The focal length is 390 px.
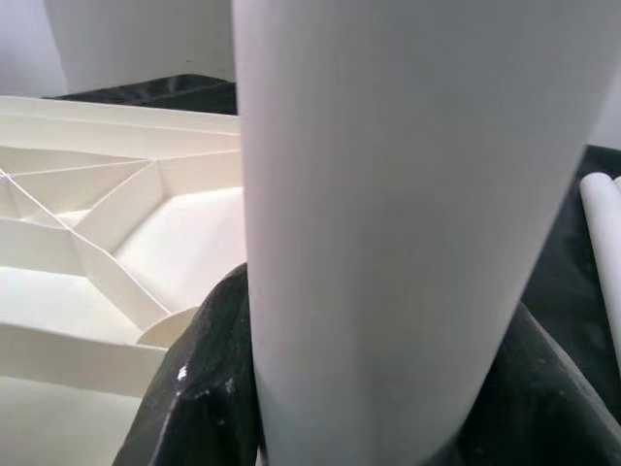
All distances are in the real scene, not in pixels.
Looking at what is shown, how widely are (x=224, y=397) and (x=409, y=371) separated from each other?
1.03 inches

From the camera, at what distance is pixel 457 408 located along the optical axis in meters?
0.058

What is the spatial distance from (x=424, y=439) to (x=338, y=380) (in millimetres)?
17

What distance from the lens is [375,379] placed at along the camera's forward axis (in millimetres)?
53

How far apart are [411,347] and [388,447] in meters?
0.017

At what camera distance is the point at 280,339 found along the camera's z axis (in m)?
0.055

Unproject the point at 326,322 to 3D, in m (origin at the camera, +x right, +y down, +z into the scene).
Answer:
(0.002, 0.012, 0.052)

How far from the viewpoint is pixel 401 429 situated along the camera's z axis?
56mm

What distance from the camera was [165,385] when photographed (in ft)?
0.189

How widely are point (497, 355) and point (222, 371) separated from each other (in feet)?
0.134

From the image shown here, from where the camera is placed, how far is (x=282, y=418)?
0.060 metres

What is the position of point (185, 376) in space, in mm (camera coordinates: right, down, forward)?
(-18, 22, 57)

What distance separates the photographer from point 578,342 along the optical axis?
0.597 ft

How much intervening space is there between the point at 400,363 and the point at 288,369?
0.016 m

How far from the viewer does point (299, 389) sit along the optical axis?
5.6 centimetres

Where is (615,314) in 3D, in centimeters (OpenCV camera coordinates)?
(14.4, 4.1, 18.4)

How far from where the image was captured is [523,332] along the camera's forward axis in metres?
0.060
